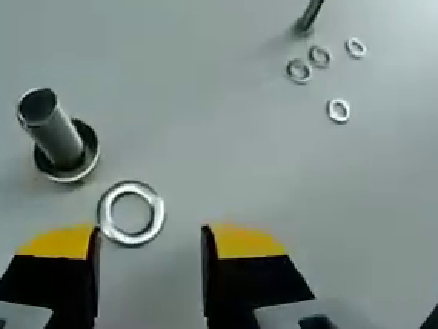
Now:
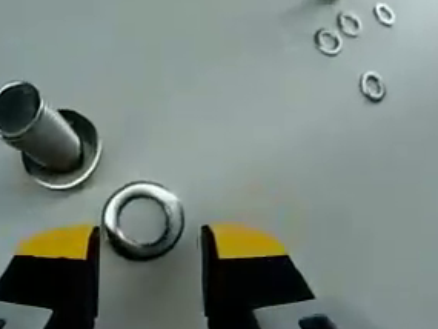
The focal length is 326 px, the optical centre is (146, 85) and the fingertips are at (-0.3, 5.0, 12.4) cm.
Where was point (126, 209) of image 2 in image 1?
[118, 204]
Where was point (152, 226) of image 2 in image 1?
[139, 219]
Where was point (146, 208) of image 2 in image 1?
[135, 203]
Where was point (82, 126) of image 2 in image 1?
[84, 131]
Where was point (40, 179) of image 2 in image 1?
[47, 173]
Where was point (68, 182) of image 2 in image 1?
[70, 176]
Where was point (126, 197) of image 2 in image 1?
[119, 193]
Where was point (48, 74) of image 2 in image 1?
[57, 83]
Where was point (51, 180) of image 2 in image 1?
[56, 175]
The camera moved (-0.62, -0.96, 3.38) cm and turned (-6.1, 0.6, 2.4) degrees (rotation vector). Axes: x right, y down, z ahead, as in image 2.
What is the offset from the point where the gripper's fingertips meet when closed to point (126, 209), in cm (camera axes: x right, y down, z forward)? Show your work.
Match in image 1: (118, 204)
Lens distortion: small
Corrected for the turn = (118, 204) rotated by (6.1, -0.6, -2.4) degrees = (120, 167)
Shift in y = 167 - 209 = -42 px
Pixels from centre = 167 - 85 = 82 px
Depth = (focal length · move down - pixels from centre · move ahead) / shift = (326 · (-0.96) - 82 · 3.38) / (-42) = (-312.96 - 277.16) / (-42) = -590.12 / (-42) = 14.1 cm
Right of the camera ≈ -0.9 cm
Down from the camera ≈ 5.6 cm
Offset = (right, down, depth) - fingertips = (-0.9, 5.6, 14.1) - (-0.3, 5.0, 12.4) = (-0.6, 0.6, 1.7) cm
Is that point where the fingertips would close? no
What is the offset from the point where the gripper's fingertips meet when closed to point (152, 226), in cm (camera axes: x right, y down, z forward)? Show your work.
Match in image 1: (139, 219)
Lens distortion: large, but it has little effect on this depth
Corrected for the turn = (139, 219) rotated by (6.1, -0.6, -2.4) degrees = (141, 180)
Shift in y = 180 - 226 = -46 px
Pixels from centre = 180 - 85 = 95 px
Depth = (focal length · move down - pixels from centre · move ahead) / shift = (326 · (-0.96) - 95 · 3.38) / (-46) = (-312.96 - 321.1) / (-46) = -634.06 / (-46) = 13.8 cm
Right of the camera ≈ 0.3 cm
Down from the camera ≈ 6.4 cm
Offset = (right, down, depth) - fingertips = (0.3, 6.4, 13.8) - (-0.3, 5.0, 12.4) = (0.6, 1.4, 1.4) cm
Is that point where the fingertips would close? maybe
